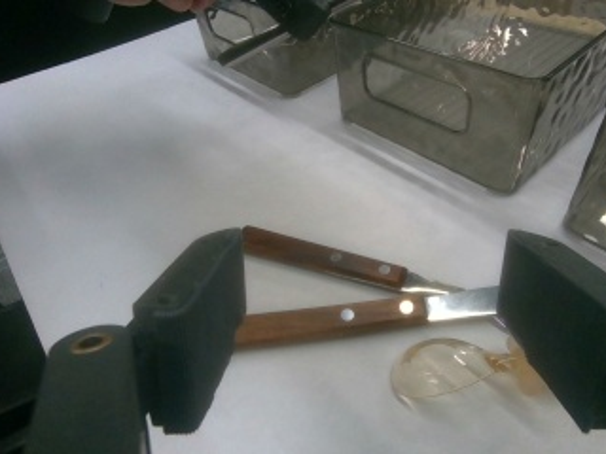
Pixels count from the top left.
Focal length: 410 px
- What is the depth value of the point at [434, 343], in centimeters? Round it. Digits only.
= 18
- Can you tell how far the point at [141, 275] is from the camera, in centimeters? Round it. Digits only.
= 24
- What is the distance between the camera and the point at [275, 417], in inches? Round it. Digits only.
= 7
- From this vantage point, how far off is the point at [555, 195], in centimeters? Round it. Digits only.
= 24
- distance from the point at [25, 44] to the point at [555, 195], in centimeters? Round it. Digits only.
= 112
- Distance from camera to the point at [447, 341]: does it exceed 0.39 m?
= Nope
